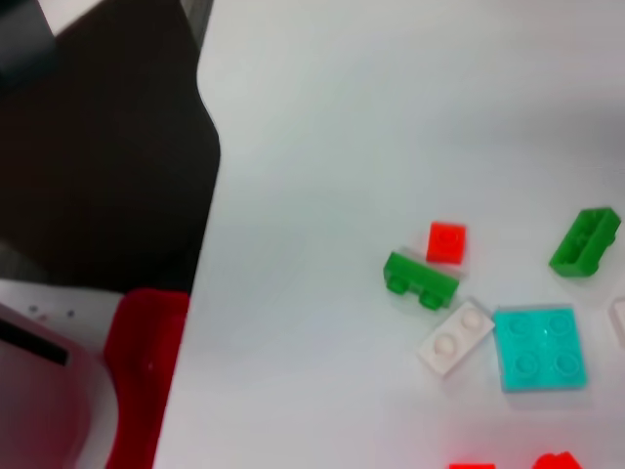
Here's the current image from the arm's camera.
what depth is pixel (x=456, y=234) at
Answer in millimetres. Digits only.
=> 265
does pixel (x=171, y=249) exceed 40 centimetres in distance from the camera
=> yes
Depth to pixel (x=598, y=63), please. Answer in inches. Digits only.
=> 12.0
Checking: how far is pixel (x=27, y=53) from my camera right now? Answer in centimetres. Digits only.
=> 60.8
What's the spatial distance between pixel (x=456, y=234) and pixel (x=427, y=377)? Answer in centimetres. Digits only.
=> 6.4
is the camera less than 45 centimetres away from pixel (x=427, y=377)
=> yes
